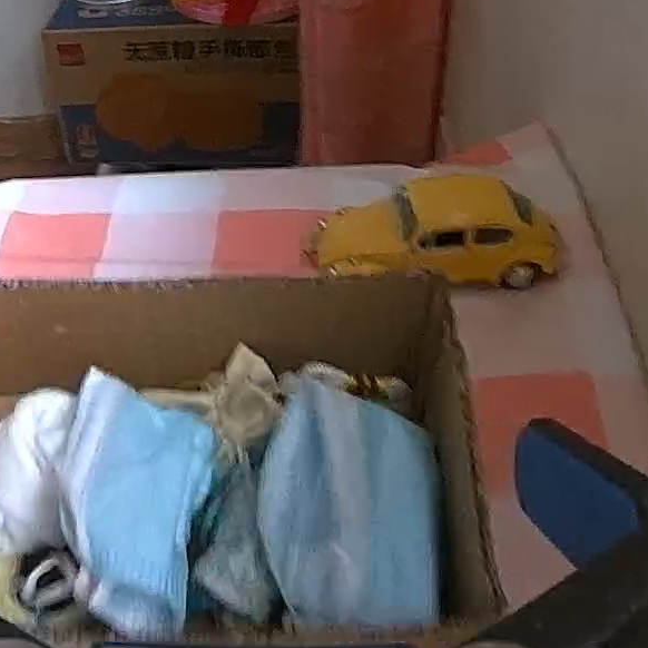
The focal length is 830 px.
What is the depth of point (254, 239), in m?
0.420
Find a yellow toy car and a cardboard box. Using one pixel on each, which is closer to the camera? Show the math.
Yellow toy car: at (463, 226), depth ≈ 36.4 cm
Cardboard box: at (148, 86), depth ≈ 105.7 cm
Comparison: 36.4 < 105.7
Closer: yellow toy car
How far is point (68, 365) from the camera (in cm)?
32.6
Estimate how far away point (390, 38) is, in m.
0.816
